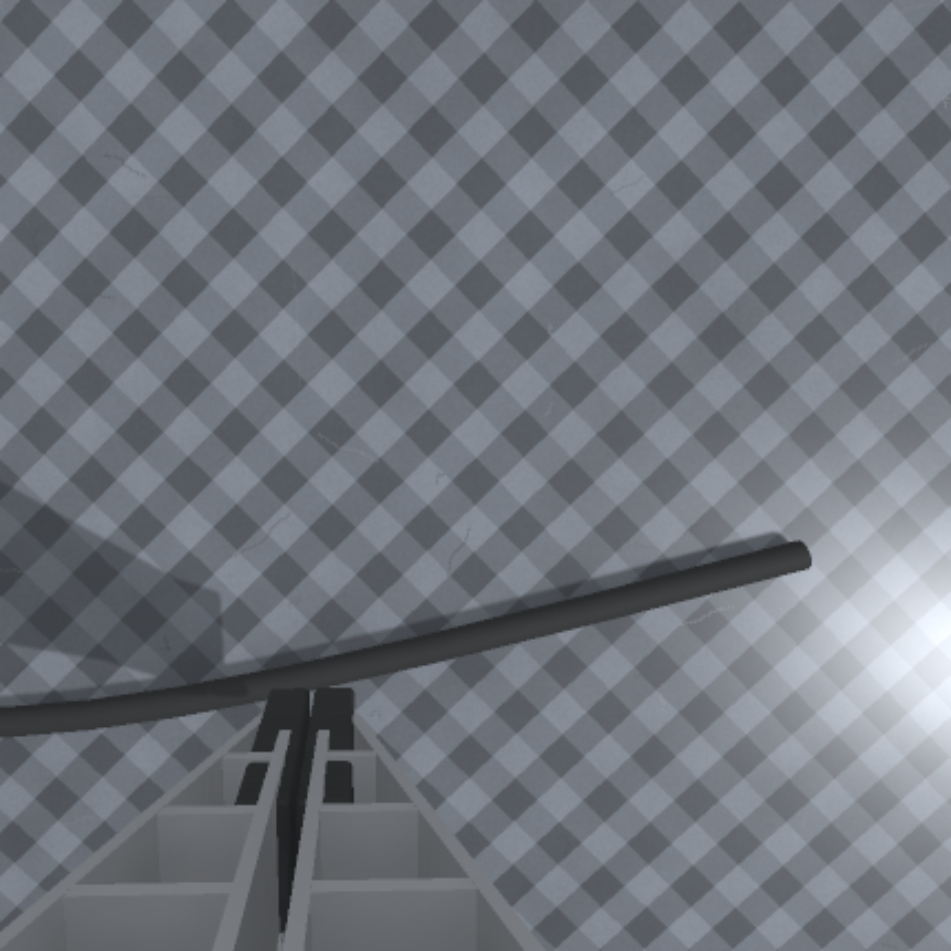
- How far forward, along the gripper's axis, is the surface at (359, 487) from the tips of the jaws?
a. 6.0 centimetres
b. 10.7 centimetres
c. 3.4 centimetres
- c. 3.4 centimetres
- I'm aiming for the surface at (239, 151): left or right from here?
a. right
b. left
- b. left
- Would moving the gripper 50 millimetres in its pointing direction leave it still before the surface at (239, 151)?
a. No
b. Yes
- a. No
